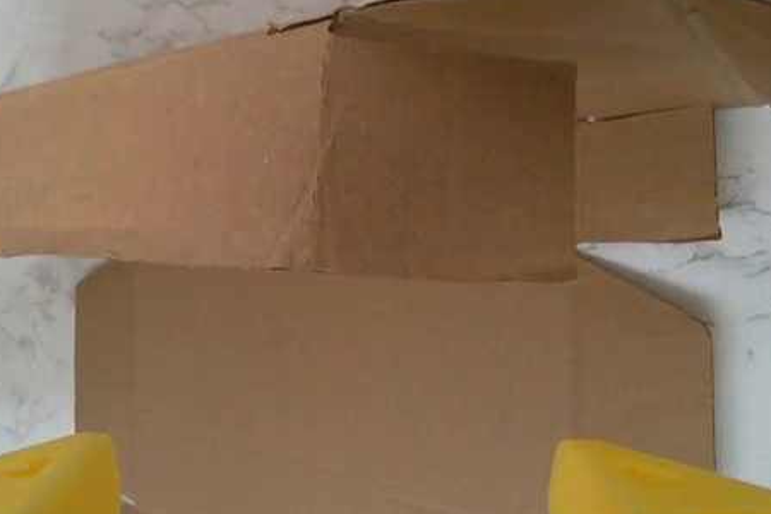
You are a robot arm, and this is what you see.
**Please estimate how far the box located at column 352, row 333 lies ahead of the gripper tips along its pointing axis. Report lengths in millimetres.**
Approximately 193 mm

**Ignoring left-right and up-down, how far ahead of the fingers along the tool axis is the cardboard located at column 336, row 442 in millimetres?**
Approximately 175 mm

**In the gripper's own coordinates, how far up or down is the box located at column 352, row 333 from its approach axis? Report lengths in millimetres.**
Down by 112 mm

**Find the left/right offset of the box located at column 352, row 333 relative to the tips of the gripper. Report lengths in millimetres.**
Right by 7 mm

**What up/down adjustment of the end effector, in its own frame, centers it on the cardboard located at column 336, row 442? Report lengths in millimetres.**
Down by 162 mm

